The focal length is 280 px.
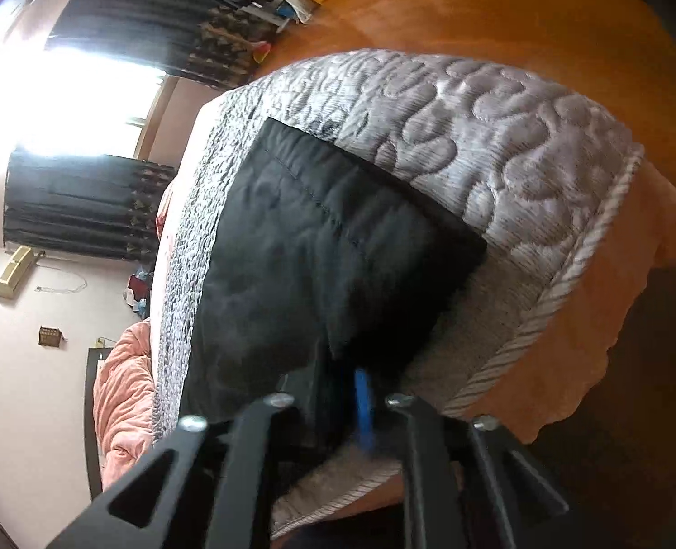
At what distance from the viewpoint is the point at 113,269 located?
2652 millimetres

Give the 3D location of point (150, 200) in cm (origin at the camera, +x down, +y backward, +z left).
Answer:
(-86.4, -260.1, 215.4)

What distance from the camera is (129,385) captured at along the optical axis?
1.124 m

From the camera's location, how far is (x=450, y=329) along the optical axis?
0.086 metres

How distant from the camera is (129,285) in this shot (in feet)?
7.510

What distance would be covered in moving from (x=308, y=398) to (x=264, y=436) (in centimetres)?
2.3

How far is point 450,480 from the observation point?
43mm

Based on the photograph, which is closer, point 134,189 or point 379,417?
point 379,417

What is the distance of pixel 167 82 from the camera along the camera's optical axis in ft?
6.810

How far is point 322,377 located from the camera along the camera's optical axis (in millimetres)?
91

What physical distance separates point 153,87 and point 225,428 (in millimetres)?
3601

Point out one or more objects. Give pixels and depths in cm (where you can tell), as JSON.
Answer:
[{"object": "pink quilt", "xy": [123, 390], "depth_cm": 109.2}, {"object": "cover", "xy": [508, 132]}, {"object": "pants", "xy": [308, 254], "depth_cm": 12.5}]

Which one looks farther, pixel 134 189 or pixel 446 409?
pixel 134 189

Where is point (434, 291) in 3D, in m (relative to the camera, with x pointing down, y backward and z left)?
(0.005, -0.086, -0.031)

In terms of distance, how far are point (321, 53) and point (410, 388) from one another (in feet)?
6.267

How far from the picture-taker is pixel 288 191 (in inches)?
5.76

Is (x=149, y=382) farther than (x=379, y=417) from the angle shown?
Yes

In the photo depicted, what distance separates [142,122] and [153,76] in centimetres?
57.7
